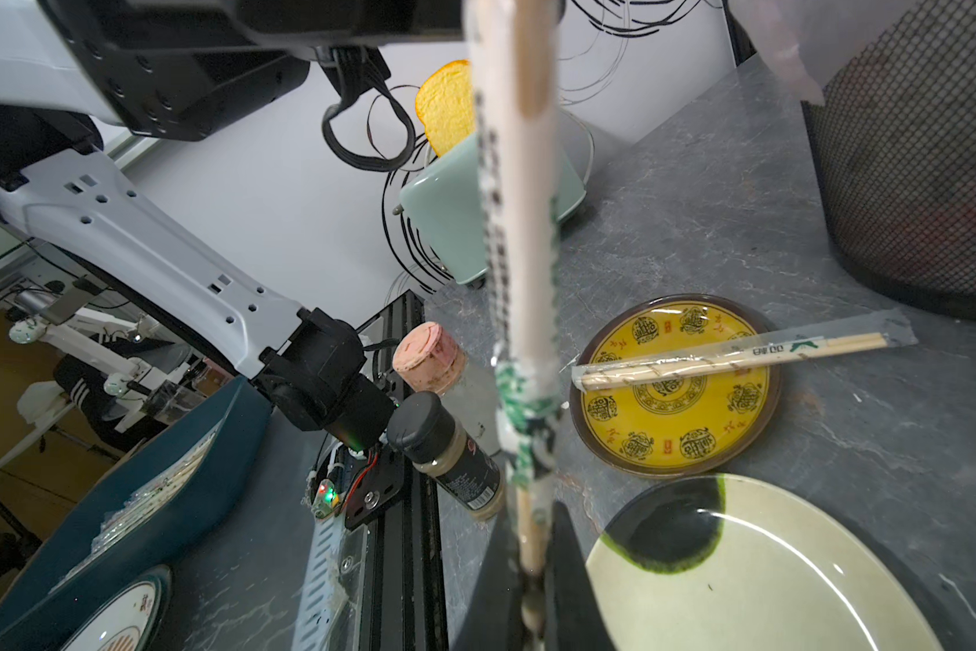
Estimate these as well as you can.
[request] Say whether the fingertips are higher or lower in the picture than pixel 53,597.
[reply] Higher
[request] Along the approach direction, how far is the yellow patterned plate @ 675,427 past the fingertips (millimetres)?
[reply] 142 mm
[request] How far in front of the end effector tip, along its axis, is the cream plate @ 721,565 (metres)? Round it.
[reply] 0.06 m
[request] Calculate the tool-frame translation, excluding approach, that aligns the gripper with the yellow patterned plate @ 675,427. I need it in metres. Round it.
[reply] Right: 0.10 m / down: 0.10 m
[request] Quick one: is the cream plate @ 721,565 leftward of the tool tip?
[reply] Nope
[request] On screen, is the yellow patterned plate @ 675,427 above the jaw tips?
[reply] Yep
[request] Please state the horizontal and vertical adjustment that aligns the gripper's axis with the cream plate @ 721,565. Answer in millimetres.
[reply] Right: 98 mm / down: 117 mm
